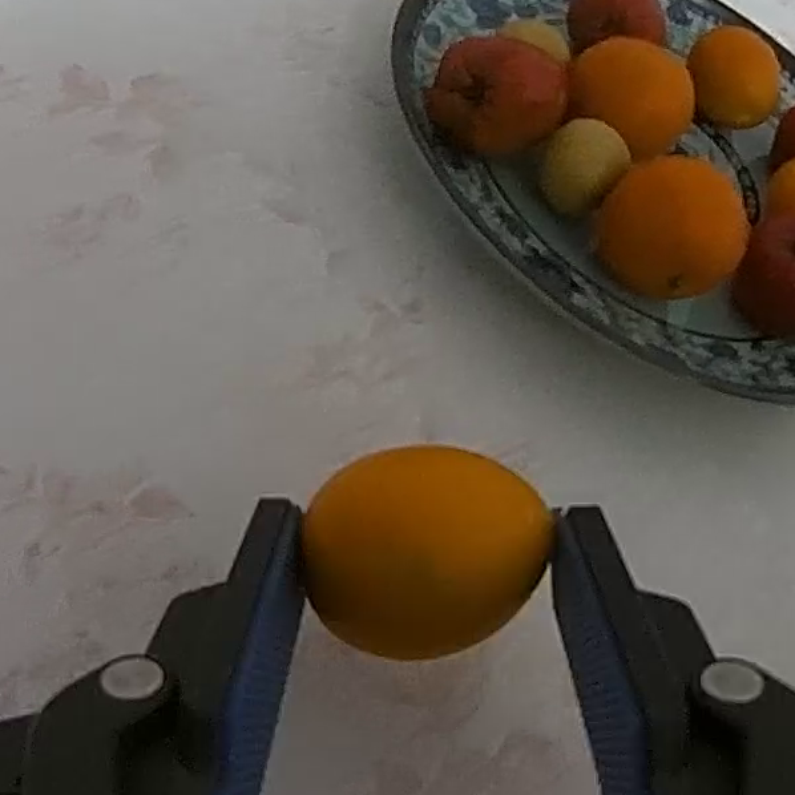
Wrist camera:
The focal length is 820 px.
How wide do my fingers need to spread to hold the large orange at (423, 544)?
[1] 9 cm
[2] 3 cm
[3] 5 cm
2
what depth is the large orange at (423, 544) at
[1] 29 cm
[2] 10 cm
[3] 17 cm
2
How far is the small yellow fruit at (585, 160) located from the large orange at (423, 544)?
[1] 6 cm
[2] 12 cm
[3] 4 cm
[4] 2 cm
2
